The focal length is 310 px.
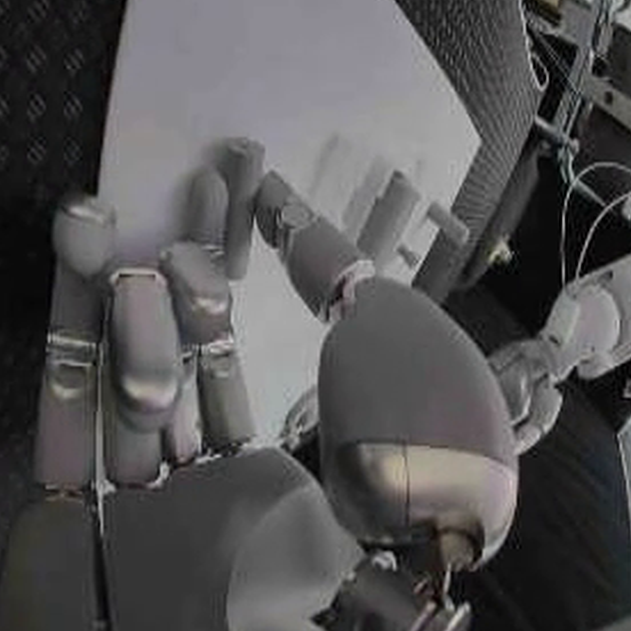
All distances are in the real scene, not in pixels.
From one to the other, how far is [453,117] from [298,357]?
0.725 ft

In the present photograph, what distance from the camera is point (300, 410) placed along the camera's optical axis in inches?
13.43

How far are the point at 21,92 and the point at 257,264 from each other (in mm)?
126

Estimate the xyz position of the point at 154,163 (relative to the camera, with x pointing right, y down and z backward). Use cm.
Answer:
(-5.6, -4.2, -9.1)

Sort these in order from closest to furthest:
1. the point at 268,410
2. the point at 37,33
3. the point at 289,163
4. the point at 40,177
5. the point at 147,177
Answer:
the point at 37,33, the point at 40,177, the point at 147,177, the point at 289,163, the point at 268,410

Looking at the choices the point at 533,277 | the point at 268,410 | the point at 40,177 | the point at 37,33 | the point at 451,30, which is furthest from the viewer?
the point at 533,277

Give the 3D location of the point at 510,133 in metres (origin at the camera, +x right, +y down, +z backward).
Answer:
(0.353, -0.238, -0.449)

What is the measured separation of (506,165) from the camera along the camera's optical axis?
1.769 ft

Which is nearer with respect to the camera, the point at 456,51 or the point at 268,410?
the point at 456,51

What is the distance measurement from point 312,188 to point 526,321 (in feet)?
10.020

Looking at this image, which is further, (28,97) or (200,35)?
(200,35)

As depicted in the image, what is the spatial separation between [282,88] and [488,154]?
40.7 centimetres

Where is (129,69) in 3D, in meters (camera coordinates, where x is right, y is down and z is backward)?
(-0.054, -0.059, -0.068)

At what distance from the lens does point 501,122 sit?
375 mm

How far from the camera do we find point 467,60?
21.7 centimetres

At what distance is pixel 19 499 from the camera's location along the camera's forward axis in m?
0.128

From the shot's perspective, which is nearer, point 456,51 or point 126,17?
point 126,17

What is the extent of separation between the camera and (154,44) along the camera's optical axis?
6.9cm

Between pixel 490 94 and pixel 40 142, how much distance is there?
40.6 cm

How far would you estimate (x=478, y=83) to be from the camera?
0.840 ft

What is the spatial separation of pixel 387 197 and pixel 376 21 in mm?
81

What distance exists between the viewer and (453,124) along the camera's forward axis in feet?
0.812

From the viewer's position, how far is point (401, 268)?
327mm
